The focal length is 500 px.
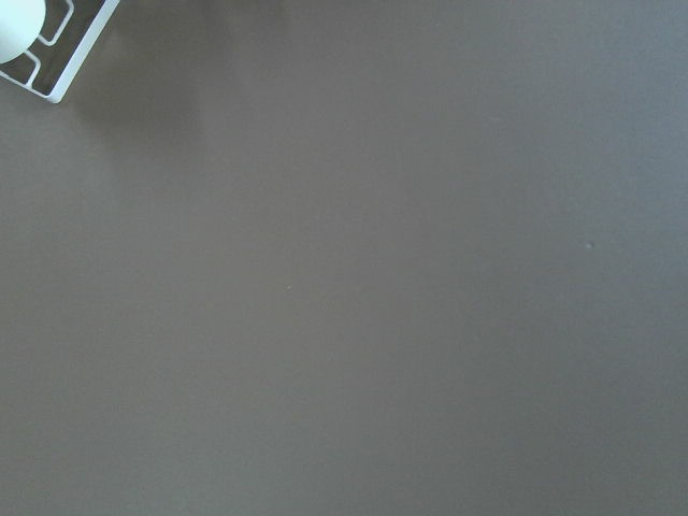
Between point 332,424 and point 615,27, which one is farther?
point 615,27

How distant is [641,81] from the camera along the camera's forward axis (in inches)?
17.90

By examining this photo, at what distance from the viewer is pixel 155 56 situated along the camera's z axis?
1.461 feet

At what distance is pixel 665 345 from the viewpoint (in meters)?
0.436

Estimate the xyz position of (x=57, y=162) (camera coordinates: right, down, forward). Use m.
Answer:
(-0.249, -0.085, 0.433)

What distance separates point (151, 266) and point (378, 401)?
0.740 ft

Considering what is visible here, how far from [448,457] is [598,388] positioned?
0.142 metres

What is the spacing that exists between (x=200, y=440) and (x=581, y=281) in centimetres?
35.3

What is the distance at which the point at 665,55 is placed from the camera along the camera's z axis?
18.02 inches

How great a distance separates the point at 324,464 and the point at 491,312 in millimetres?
192

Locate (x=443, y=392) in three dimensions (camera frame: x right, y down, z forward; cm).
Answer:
(8.4, 11.2, 42.6)

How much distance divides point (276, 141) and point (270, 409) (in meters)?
0.231

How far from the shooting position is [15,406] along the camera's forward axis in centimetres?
41.1

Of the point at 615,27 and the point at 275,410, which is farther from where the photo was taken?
the point at 615,27

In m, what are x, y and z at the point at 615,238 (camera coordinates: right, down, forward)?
(0.240, -0.020, 0.442)

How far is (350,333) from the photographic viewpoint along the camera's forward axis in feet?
1.402

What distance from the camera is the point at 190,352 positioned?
16.58 inches

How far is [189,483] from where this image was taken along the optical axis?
0.412 m

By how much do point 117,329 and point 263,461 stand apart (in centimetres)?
16.5

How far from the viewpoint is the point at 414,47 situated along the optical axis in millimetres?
450
